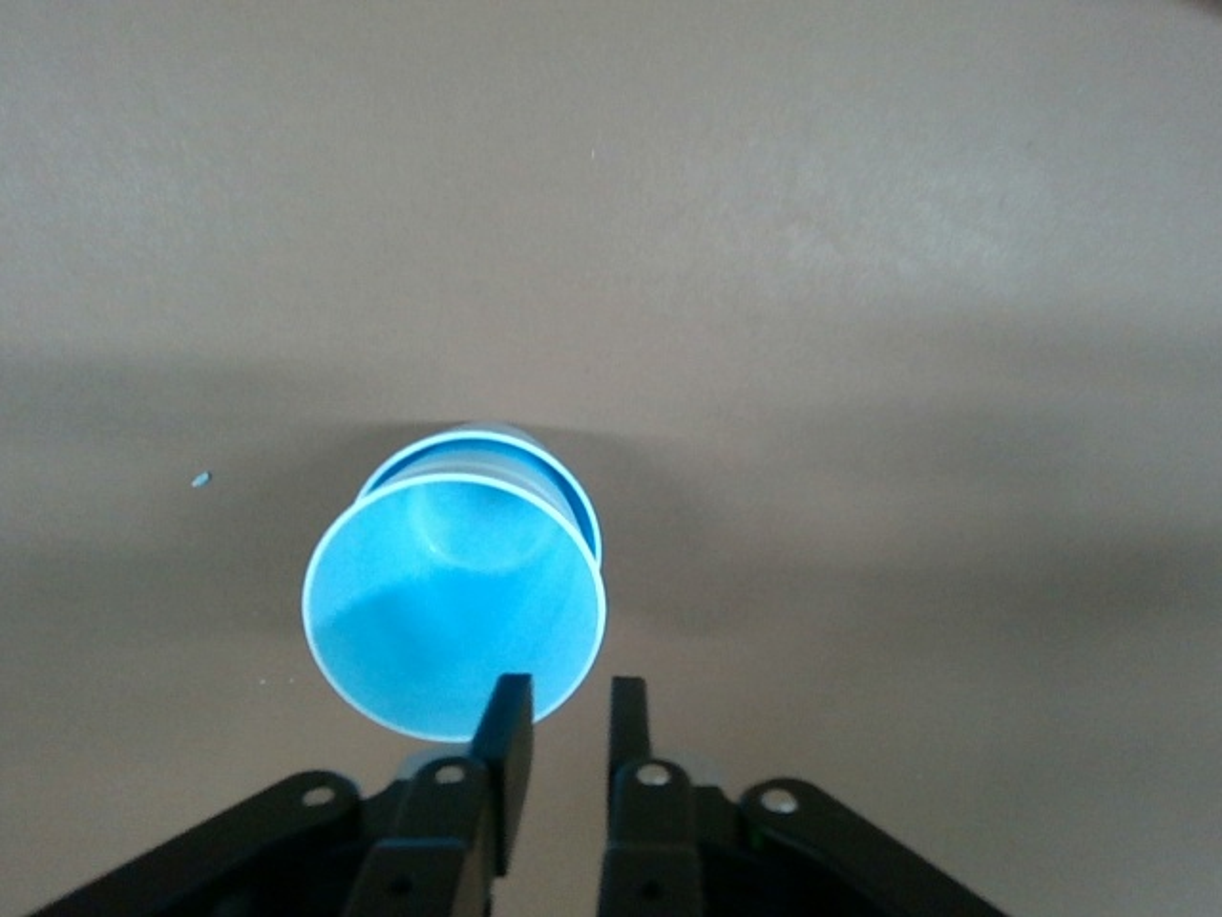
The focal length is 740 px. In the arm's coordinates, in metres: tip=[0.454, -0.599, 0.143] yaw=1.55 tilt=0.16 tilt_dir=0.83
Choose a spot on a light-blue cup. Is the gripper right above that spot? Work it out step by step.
Light-blue cup: at (455, 577)
Going straight down, the gripper lands at: (561, 668)
Gap right in the image ~ -0.035 m
Gap up in the image ~ 0.000 m
Image right, in the arm's axes = (cos(yaw), sin(yaw)) = (cos(1.55), sin(1.55)) = (0.021, 1.000)
Image up, in the arm's axes = (-sin(yaw), cos(yaw)) = (-1.000, 0.021)
Move = gap right * image right + gap up * image up = -0.035 * (0.021, 1.000) + 0.000 * (-1.000, 0.021) = (-0.001, -0.035) m
New position = tip + move = (0.454, -0.599) + (-0.001, -0.035) = (0.453, -0.634) m
Distance to move = sqrt((-0.001)**2 + (-0.035)**2) = 0.035 m
Lined up (within 0.02 m)? 0.035 >= 0.02, so no
